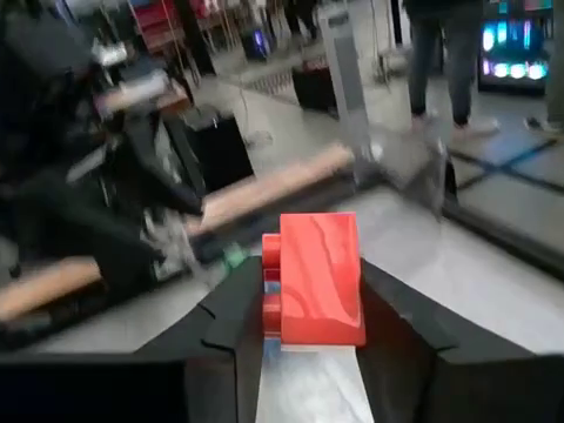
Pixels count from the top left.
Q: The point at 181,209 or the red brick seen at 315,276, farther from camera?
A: point at 181,209
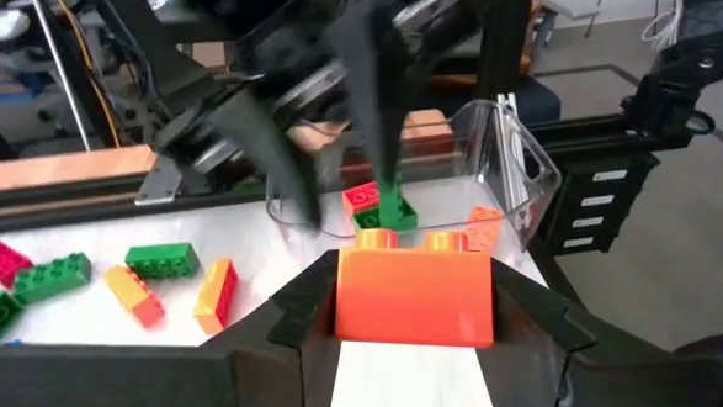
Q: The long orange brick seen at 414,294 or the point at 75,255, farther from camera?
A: point at 75,255
